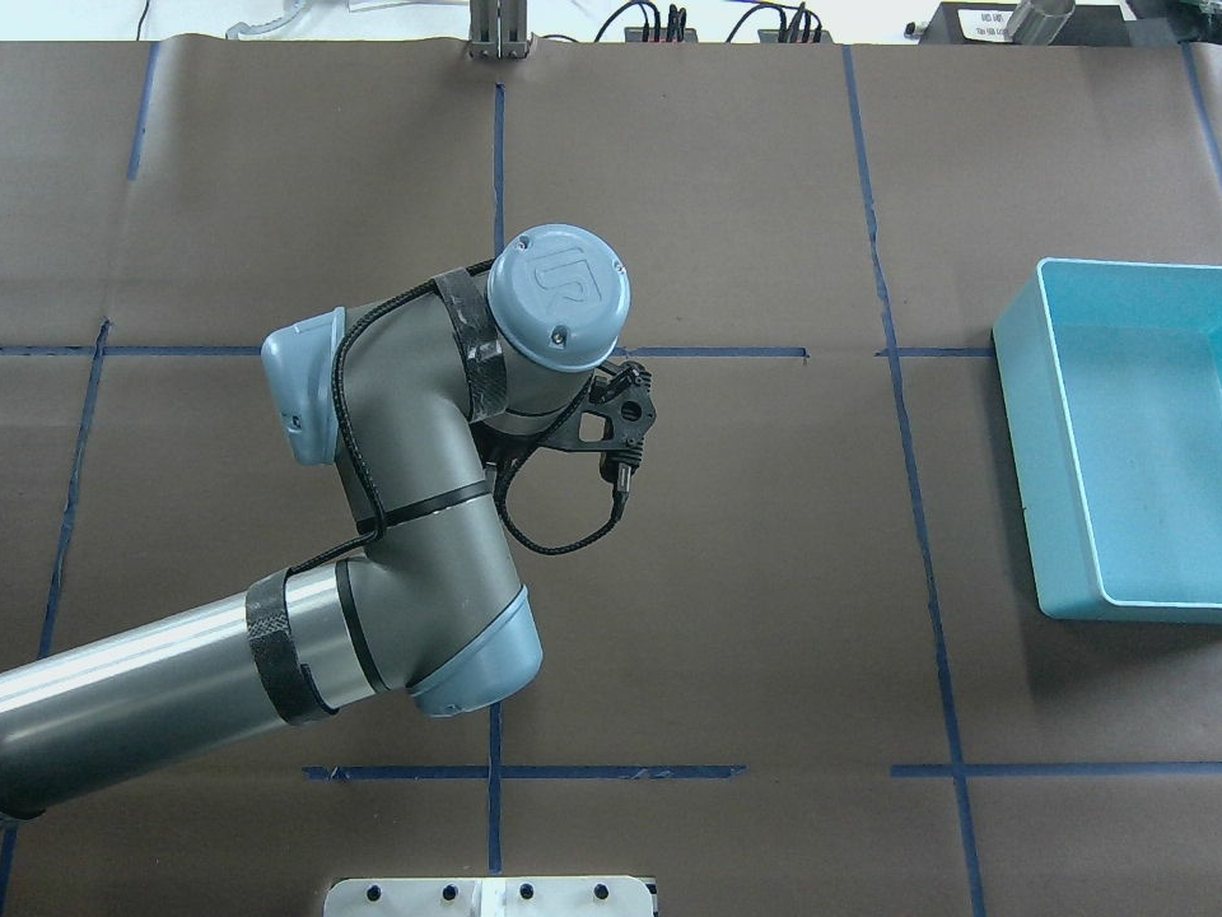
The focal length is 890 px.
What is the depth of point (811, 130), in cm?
99.8
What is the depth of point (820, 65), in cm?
103.2
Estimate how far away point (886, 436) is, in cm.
86.5
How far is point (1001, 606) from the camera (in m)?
0.812
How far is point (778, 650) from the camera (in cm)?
79.5
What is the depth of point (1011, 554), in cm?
82.7
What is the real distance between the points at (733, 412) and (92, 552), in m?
0.624
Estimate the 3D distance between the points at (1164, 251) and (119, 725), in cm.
107.7
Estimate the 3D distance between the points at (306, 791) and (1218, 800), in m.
0.778
